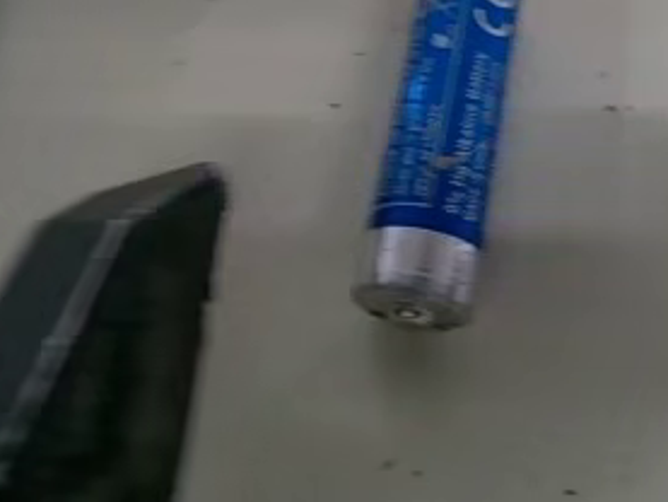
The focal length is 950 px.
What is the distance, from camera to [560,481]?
0.11 m

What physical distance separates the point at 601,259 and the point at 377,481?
0.129 feet

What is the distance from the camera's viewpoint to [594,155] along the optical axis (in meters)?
0.12

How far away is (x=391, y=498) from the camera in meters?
0.11

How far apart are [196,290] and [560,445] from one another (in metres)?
0.05

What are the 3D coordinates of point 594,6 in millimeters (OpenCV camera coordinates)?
(38, -36, 133)

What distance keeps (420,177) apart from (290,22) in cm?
3.4

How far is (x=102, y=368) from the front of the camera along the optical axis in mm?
70

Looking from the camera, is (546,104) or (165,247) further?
(546,104)

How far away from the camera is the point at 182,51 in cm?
13.1

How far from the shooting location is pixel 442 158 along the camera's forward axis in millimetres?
115

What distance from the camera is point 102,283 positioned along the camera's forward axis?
7.0 cm

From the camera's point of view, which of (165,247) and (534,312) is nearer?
(165,247)

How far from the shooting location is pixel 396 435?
0.375ft

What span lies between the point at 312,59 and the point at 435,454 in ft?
0.18

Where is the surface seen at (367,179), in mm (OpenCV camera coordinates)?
(4, -10, 125)

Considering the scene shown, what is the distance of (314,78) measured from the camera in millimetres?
130

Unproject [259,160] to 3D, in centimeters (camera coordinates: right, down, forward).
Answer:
(-1.0, -1.2, 12.6)

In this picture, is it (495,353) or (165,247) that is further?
(495,353)

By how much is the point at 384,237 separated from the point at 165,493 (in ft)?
0.14
